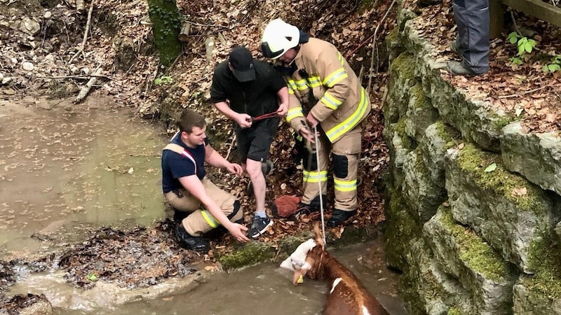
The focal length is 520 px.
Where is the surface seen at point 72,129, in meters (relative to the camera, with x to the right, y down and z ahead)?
(-3.88, -0.52, 9.71)

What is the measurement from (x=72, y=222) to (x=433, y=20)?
495 centimetres

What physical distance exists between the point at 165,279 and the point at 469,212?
3.15 m

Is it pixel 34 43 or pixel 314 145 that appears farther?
pixel 34 43

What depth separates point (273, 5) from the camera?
9.66 m

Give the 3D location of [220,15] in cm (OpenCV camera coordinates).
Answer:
(-125, -298, 1087)

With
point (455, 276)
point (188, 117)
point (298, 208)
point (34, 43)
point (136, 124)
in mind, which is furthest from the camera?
point (34, 43)

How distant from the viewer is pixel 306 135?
18.7 ft

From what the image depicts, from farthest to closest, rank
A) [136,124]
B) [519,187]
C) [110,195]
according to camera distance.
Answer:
[136,124]
[110,195]
[519,187]

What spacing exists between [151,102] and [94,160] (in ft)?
7.62

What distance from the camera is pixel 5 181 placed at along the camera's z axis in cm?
775

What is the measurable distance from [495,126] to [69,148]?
7.43 m

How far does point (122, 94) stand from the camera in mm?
11180

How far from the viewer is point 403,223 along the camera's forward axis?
17.0ft

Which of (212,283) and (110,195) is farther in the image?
(110,195)

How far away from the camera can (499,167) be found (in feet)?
11.6

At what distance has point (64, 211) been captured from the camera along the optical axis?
272 inches

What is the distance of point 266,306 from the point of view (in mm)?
5031

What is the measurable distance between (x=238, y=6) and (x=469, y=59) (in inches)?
291

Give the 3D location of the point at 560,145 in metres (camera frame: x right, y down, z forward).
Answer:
(1.60, -0.07, 2.97)

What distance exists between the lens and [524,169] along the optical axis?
326 centimetres

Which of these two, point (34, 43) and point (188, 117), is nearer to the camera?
point (188, 117)

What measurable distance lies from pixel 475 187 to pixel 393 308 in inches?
68.7
